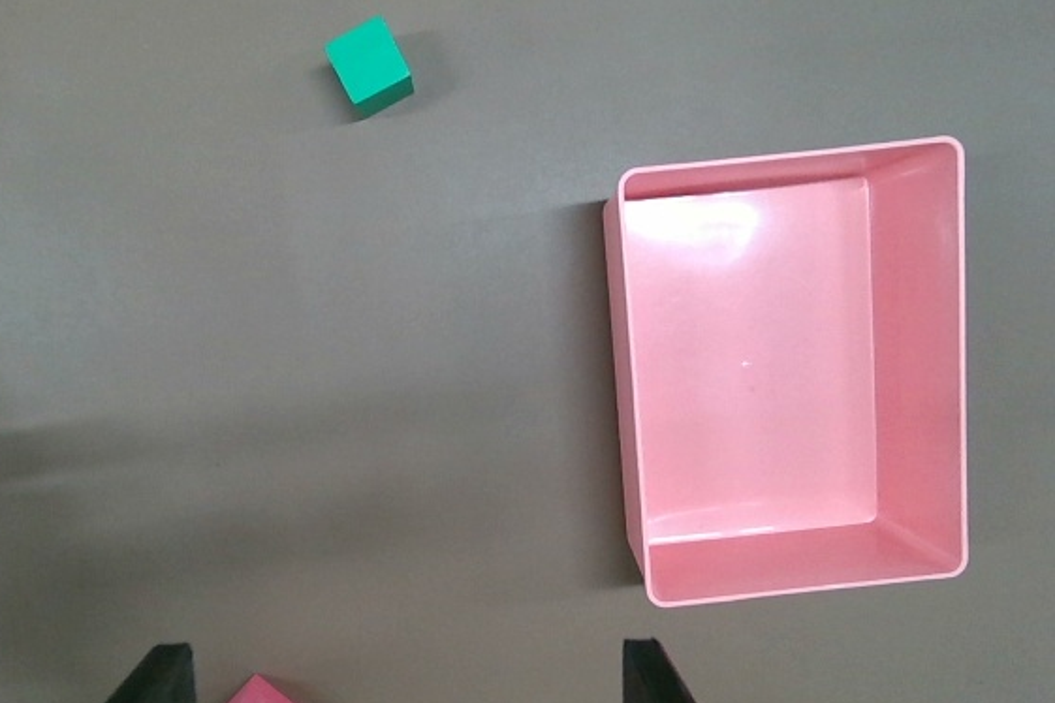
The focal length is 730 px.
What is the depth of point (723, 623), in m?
0.649
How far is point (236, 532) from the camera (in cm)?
63.7
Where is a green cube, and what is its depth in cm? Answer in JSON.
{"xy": [365, 66], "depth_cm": 53.6}
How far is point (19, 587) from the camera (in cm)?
64.4
